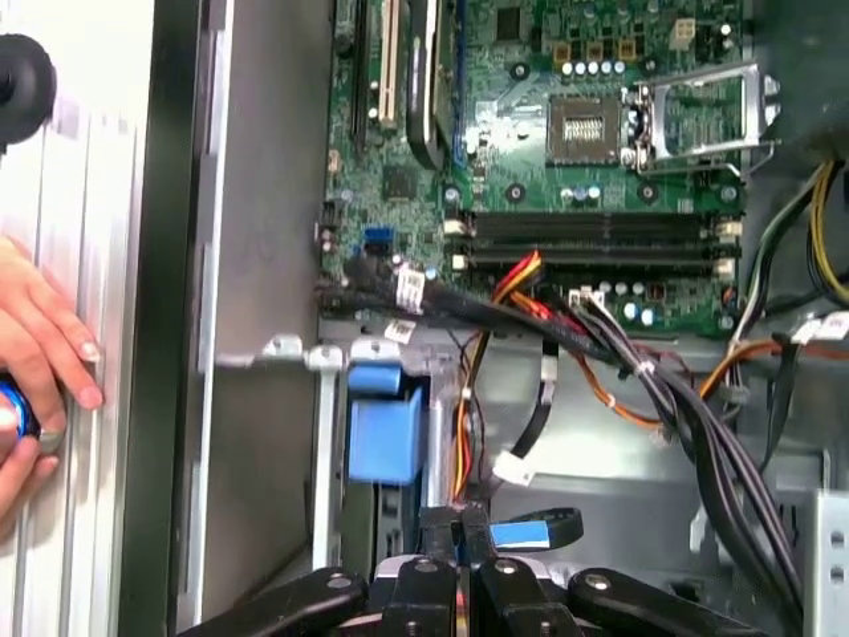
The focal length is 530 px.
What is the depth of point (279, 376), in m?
0.288
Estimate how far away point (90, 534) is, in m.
0.376
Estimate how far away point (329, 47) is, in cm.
33.8
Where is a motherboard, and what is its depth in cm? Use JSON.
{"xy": [487, 120], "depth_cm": 31.7}
